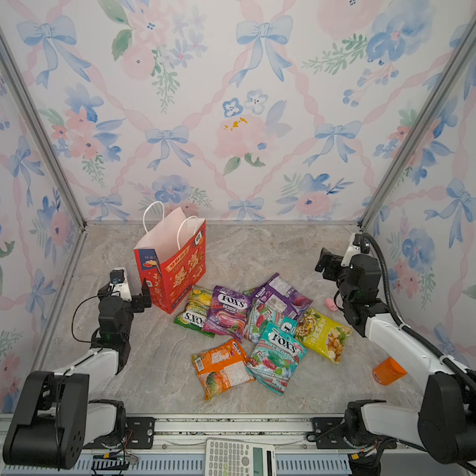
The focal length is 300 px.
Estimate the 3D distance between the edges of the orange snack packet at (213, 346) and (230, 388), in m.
0.121
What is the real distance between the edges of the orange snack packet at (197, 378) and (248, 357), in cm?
15.9
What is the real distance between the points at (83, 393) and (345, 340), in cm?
74.3
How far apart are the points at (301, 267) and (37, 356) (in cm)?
93.5
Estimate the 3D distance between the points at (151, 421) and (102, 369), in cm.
28.6
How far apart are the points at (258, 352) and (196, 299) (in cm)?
25.2
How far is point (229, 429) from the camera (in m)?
0.770
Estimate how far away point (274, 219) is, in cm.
127.0
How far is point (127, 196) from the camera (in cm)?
117.2
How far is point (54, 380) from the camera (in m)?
0.478
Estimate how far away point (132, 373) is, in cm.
85.3
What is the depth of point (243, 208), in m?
1.226
